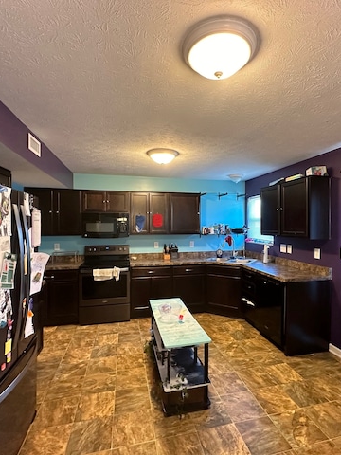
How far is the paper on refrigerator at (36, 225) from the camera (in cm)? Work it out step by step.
Edges: (35, 208), (35, 247)
Actual span ≈ 34.1 cm
Span in the image = 247 - 208 = 39 px
Focal length ≈ 250 px
Depth = focal length · actual span / span in the image = 250 · 34.1 / 39 = 218.6 cm
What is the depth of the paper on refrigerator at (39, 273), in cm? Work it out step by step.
Edges: (42, 252), (30, 295)
Actual span ≈ 34.2 cm
Span in the image = √((42 - 30)² + (295 - 252)²) = 45 px
Depth = focal length · actual span / span in the image = 250 · 34.2 / 45 = 190.0 cm
